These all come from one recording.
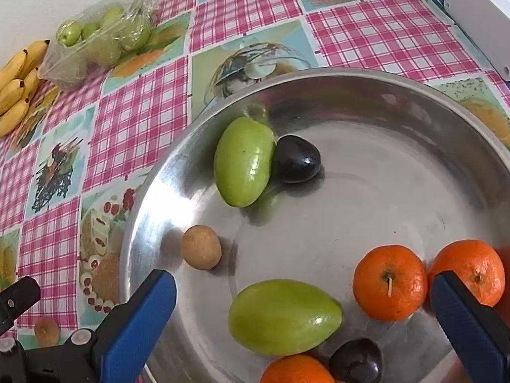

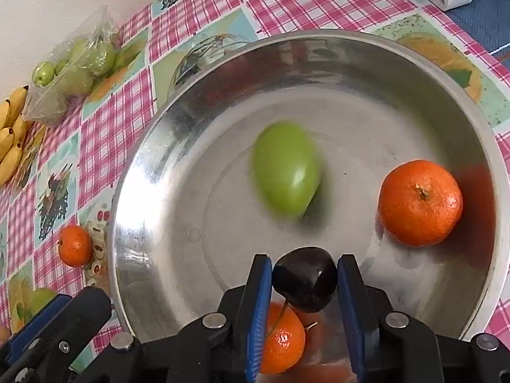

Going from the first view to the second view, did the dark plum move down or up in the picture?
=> down
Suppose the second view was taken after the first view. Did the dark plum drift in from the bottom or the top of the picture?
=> the top
